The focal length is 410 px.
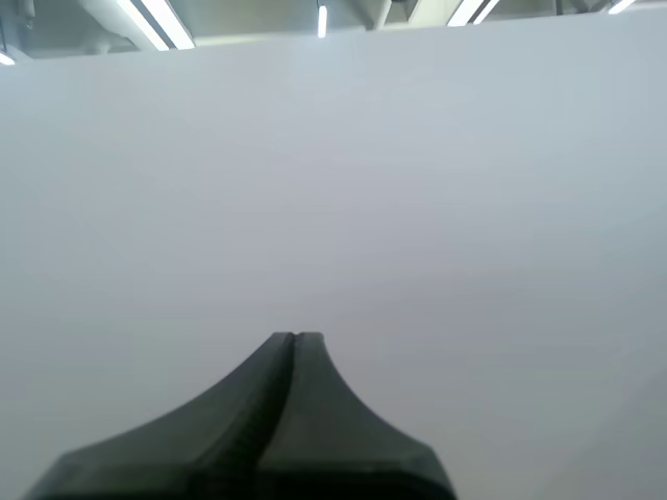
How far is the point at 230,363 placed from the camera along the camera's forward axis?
42.5 centimetres

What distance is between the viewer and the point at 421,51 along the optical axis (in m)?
0.407

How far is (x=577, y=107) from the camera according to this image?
1.371ft

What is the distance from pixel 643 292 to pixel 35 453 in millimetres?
675

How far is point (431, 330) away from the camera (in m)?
0.431

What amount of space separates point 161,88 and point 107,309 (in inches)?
9.14

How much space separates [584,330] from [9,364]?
1.999 feet

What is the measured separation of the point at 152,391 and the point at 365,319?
236 mm

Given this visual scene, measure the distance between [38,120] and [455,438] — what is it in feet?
1.794

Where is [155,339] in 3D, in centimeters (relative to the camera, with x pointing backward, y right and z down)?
(-41.9, -19.2, 9.4)

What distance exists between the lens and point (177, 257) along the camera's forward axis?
1.355ft

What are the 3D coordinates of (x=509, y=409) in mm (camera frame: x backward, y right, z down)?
(-445, 186, 178)

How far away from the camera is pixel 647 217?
1.412 ft

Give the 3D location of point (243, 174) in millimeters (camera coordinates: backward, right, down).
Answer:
(-408, -98, -75)

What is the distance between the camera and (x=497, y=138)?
1.365 ft

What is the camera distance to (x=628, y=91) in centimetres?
41.9

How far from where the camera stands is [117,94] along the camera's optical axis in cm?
40.0

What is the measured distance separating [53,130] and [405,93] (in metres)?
0.354
